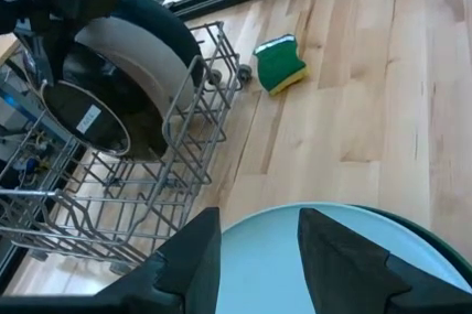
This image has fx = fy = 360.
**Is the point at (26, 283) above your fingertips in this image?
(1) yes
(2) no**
2

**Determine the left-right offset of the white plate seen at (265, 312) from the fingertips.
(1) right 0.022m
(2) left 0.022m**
1

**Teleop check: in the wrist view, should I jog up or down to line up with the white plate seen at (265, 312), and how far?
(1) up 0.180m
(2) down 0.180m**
2

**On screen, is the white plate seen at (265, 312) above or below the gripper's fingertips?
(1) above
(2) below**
2

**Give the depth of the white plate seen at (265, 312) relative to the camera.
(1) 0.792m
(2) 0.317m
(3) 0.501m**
2

